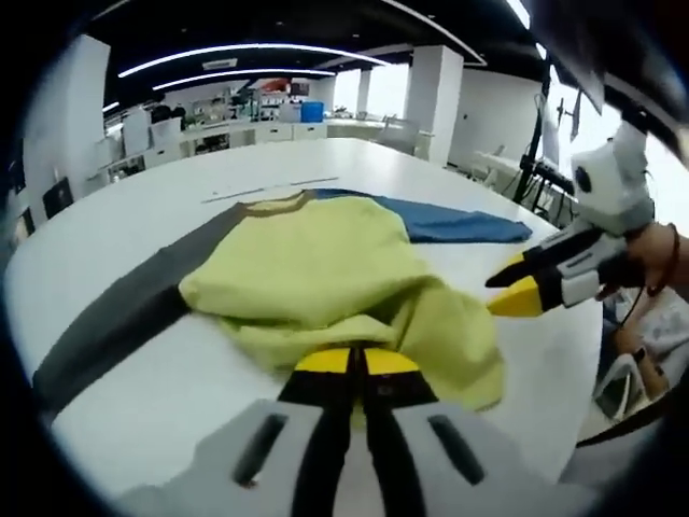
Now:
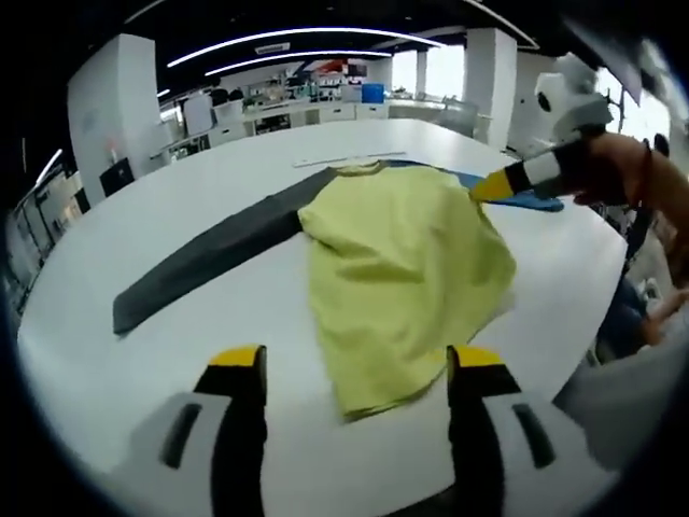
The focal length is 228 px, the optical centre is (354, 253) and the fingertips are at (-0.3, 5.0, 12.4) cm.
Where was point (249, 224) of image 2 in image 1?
[134, 296]
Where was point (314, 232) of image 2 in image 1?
[208, 306]
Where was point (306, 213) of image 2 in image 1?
[192, 285]
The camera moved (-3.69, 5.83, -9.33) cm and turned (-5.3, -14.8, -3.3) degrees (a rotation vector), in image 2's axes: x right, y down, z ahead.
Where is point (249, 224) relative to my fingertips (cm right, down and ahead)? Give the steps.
Match in image 1: (134, 296)
Lens distortion: too large to triangulate
Depth ≈ 30.4 cm
Right of the camera ≈ -15.3 cm
Down from the camera ≈ -4.2 cm
Offset = (right, down, depth) − fingertips = (-15.3, -4.2, 30.4) − (-0.3, 5.0, 12.4) = (-15.0, -9.2, 18.0) cm
Between the fingers? no
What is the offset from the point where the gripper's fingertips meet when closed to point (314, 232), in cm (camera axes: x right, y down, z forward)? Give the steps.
Match in image 1: (208, 306)
Lens distortion: too large to triangulate
Depth ≈ 27.5 cm
Right of the camera = (x − centre x) × depth ÷ focal length = (314 − 354) × 27.5 ÷ 228 = -4.8 cm
Down from the camera = (y − centre y) × depth ÷ focal length = (232 − 253) × 27.5 ÷ 228 = -2.5 cm
Offset = (right, down, depth) − fingertips = (-4.8, -2.5, 27.5) − (-0.3, 5.0, 12.4) = (-4.5, -7.5, 15.1) cm
Between the fingers? no
